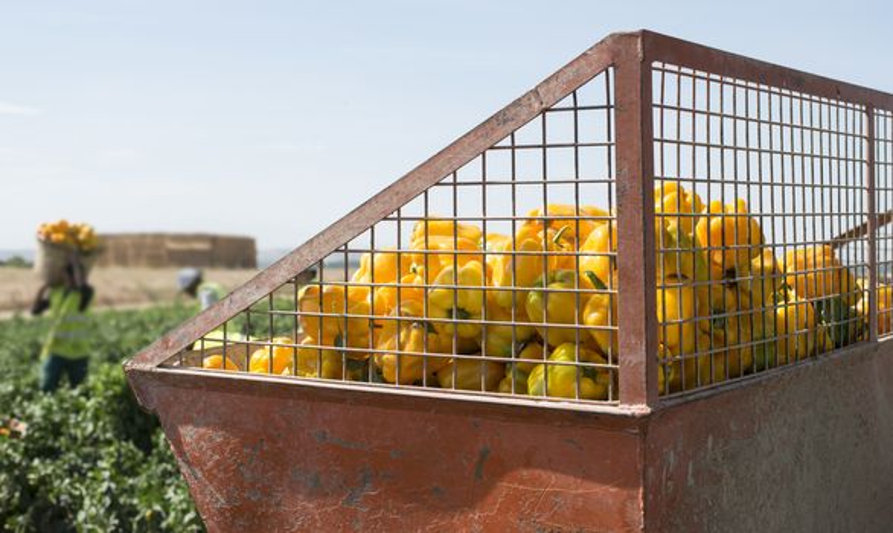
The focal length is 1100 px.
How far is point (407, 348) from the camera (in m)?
2.314
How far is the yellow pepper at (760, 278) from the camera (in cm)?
244.1
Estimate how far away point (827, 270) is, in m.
2.826
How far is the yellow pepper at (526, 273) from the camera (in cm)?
224.8
